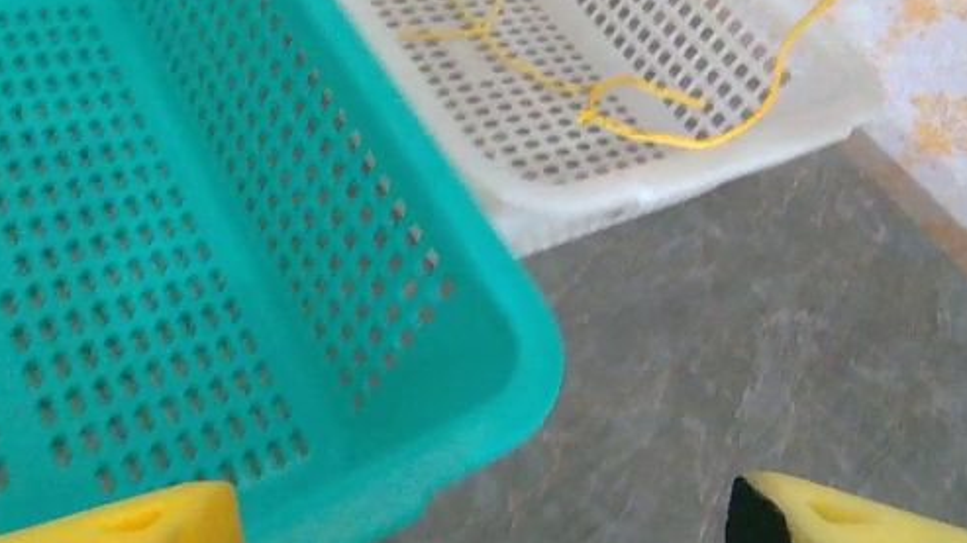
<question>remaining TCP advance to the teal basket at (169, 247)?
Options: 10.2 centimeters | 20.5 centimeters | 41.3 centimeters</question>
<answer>20.5 centimeters</answer>
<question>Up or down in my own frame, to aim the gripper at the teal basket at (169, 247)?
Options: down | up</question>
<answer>down</answer>
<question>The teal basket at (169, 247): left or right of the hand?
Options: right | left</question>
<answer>left</answer>
